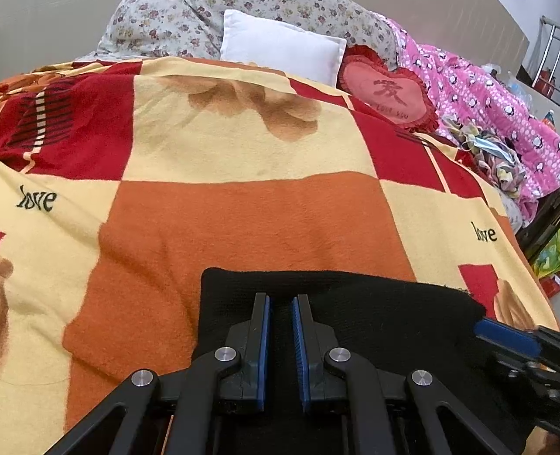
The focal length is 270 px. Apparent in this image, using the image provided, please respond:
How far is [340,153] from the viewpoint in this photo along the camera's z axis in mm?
263

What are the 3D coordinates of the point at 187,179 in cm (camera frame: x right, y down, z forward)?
(-7.9, -4.2, 21.9)

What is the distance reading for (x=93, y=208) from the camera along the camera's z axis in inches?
6.54

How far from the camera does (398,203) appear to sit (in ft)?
0.83

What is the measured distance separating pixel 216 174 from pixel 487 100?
1.23m

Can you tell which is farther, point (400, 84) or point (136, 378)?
point (400, 84)

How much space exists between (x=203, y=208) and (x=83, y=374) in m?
0.14

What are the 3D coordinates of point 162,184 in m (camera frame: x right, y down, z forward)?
(-0.098, -0.037, 0.208)

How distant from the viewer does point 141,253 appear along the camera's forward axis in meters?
0.15

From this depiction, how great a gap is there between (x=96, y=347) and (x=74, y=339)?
0.01 m

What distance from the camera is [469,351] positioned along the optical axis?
0.12 metres

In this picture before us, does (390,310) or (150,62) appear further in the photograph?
(150,62)

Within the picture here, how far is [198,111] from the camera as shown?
242 millimetres

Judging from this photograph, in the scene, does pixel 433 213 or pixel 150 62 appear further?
pixel 150 62

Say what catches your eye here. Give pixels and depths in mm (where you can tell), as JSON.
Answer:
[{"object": "pink quilt", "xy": [500, 104]}, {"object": "red heart cushion", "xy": [387, 91], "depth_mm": 784}, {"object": "white pillow", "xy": [282, 45], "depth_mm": 673}, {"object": "floral quilt", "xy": [239, 4]}]

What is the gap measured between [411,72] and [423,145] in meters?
0.81

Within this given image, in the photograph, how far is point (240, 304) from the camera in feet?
0.42

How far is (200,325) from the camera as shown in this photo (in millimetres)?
123
